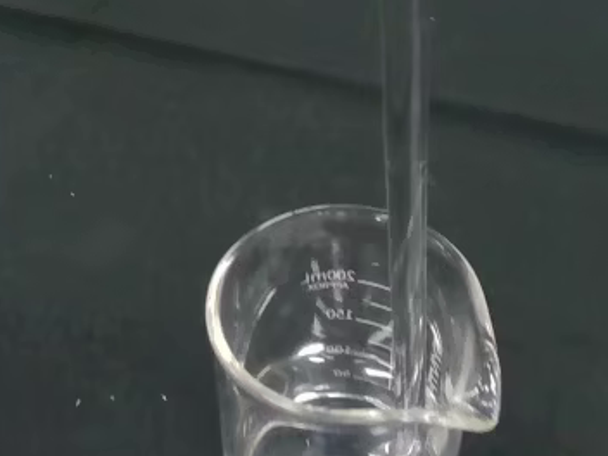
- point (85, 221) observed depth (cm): 40.6
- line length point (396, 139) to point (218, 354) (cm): 19.8
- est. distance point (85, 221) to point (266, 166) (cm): 7.6
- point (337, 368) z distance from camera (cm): 31.3
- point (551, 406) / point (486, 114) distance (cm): 14.5
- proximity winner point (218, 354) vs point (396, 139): point (218, 354)
